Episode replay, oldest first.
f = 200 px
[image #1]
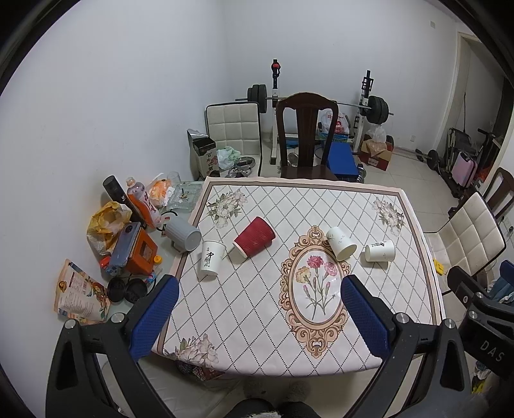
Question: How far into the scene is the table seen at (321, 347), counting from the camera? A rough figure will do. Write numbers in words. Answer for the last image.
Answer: Forty-two centimetres.

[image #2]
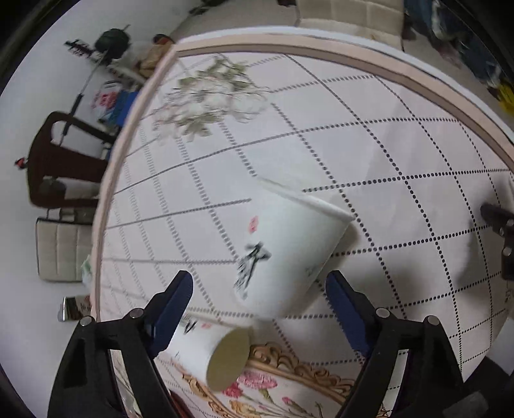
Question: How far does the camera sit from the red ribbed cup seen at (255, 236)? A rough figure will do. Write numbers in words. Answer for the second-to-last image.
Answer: Fifty-eight centimetres.

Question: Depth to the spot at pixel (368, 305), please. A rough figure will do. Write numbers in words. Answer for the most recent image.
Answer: Seven centimetres.

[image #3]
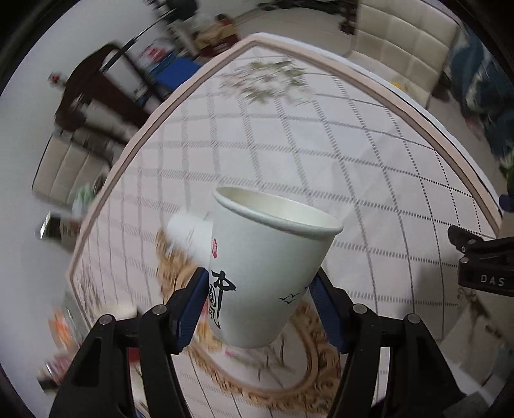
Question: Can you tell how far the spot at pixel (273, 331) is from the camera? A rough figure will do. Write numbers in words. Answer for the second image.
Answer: Nineteen centimetres.

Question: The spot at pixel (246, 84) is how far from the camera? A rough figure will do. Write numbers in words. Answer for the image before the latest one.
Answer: Twenty-two centimetres.

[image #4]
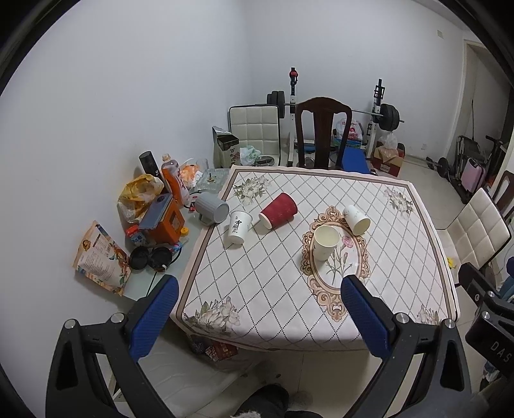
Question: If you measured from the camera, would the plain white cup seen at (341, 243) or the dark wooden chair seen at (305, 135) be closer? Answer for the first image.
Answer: The plain white cup.

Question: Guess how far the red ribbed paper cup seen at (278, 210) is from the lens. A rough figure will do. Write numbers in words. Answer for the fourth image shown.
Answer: Sixty-four centimetres.

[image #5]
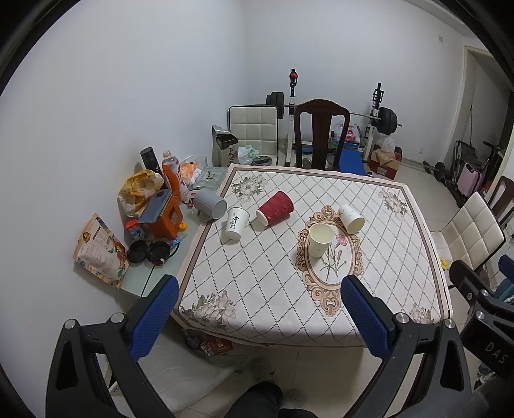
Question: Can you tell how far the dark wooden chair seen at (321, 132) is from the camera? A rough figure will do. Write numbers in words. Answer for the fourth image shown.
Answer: One hundred thirty-three centimetres.

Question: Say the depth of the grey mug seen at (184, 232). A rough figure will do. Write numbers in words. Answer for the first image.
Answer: Fifty-nine centimetres.

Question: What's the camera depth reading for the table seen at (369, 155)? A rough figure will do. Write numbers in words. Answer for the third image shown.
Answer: Twenty-five centimetres.

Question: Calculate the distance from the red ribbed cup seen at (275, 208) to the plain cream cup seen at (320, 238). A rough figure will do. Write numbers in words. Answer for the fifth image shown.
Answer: Twenty centimetres.

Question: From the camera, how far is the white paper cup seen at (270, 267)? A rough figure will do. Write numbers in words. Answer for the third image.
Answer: Eight centimetres.

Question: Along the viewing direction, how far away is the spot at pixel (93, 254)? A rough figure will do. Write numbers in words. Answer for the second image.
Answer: Thirty-four centimetres.

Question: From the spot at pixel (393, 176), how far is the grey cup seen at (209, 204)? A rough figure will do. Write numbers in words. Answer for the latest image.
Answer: Two hundred forty-three centimetres.

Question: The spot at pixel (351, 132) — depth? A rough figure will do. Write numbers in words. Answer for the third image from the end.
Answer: Twenty-six centimetres.

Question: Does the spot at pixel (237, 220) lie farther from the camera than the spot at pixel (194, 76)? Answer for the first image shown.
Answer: No.

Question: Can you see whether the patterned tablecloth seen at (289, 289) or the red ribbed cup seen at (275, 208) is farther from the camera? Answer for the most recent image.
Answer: The red ribbed cup.

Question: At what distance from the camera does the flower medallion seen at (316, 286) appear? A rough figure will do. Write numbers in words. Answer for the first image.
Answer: Fifty-four centimetres.

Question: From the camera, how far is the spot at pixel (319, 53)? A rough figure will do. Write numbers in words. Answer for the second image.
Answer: Eighteen centimetres.

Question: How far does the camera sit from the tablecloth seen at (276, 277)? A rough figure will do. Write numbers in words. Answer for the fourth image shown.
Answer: Fifty-five centimetres.

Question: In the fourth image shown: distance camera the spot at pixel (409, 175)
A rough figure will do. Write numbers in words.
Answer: Two hundred eight centimetres.

